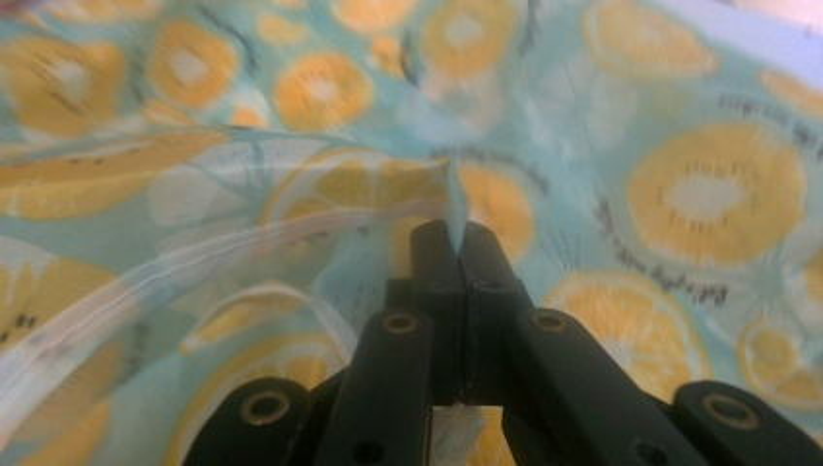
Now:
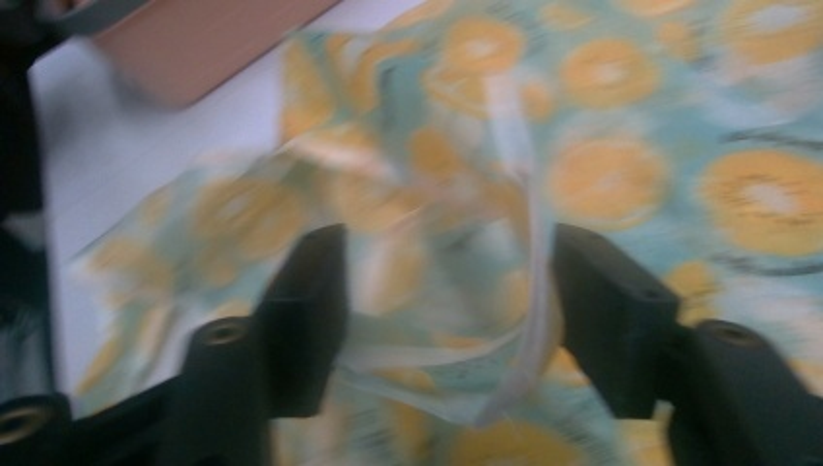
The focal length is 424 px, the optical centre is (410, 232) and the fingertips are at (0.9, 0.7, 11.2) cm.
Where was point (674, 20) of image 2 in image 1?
[388, 32]
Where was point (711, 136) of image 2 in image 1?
[421, 154]
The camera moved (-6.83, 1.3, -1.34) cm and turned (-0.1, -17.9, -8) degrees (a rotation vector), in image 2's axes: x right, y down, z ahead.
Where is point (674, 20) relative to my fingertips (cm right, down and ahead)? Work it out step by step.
Match in image 1: (388, 32)
Lens distortion: small
Corrected for the turn = (388, 32) rotated by (0.1, 17.9, 8) degrees = (553, 31)
Shift in x = 553 - 674 = -121 px
Pixels from centre = 553 - 410 = 143 px
Depth = (focal length * move right - pixels from centre * move ahead) / shift = (424 * (-6.83) - 143 * (-1.34)) / (-121) = (-2895.92 - (-191.62)) / (-121) = -2704.3 / (-121) = 22.3 cm
Right of the camera: about 14.0 cm
Down from the camera: about -11.3 cm
From the fingertips = (right, down, depth) - fingertips = (14.0, -11.3, 22.3) - (0.9, 0.7, 11.2) = (13.1, -12.0, 11.1) cm
Between the fingers? no
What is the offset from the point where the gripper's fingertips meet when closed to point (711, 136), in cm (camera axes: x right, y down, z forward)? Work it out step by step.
Match in image 1: (421, 154)
Lens distortion: small
Corrected for the turn = (421, 154) rotated by (0.1, 17.9, 8) degrees = (571, 160)
Shift in x = 571 - 711 = -140 px
Pixels from centre = 571 - 410 = 161 px
Depth = (focal length * move right - pixels from centre * move ahead) / shift = (424 * (-6.83) - 161 * (-1.34)) / (-140) = (-2895.92 - (-215.74)) / (-140) = -2680.18 / (-140) = 19.1 cm
Right of the camera: about 13.7 cm
Down from the camera: about -4.4 cm
From the fingertips = (right, down, depth) - fingertips = (13.7, -4.4, 19.1) - (0.9, 0.7, 11.2) = (12.8, -5.1, 7.9) cm
Between the fingers? no
